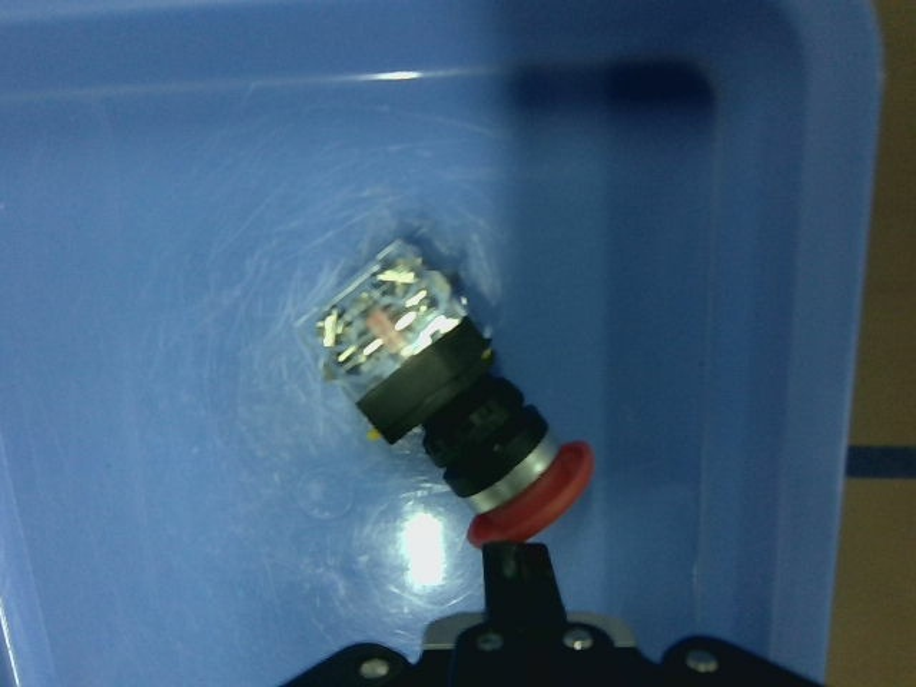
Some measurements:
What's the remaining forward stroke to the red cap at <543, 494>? approx. 0.8 centimetres
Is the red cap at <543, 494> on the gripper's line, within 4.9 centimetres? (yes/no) yes
